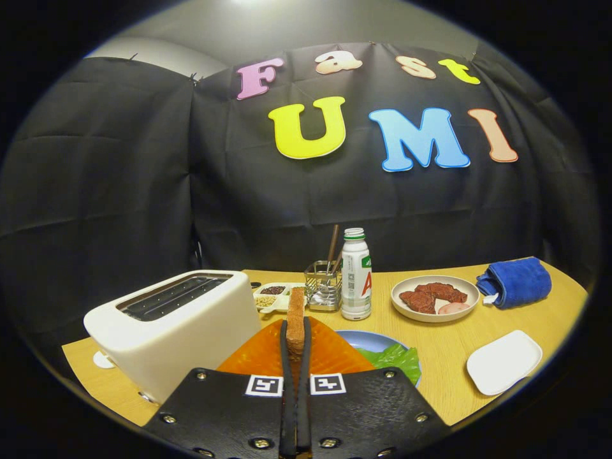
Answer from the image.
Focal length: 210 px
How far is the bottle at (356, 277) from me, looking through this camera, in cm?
37.5 cm.
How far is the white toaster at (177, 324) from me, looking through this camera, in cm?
13.4 cm.
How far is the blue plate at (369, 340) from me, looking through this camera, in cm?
28.1 cm.
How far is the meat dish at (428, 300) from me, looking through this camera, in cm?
36.3 cm.
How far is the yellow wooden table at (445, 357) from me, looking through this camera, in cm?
20.0 cm.
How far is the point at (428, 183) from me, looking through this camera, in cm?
62.6 cm.
